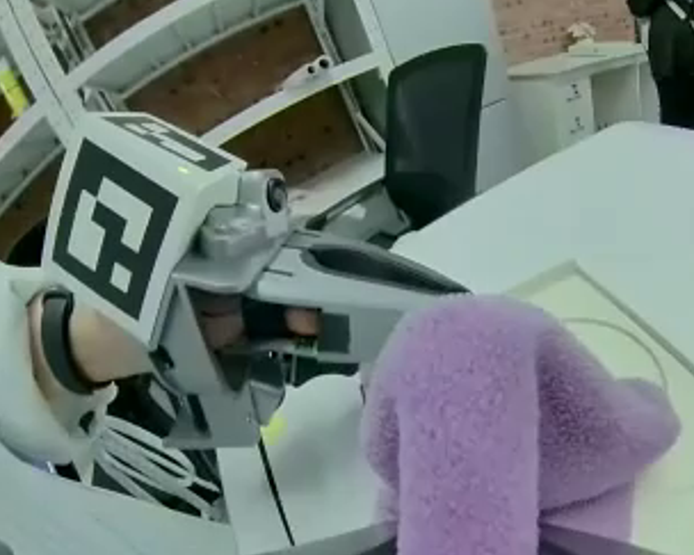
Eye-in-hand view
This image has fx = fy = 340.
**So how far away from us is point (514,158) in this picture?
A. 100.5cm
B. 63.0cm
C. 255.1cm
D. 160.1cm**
D

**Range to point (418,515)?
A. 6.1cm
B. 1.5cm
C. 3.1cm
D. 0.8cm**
A

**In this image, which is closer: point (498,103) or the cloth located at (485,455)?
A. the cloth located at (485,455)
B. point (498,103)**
A

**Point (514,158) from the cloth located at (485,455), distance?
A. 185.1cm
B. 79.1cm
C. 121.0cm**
A

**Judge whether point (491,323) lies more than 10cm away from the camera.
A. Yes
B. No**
B

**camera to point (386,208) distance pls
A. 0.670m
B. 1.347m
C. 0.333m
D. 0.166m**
B

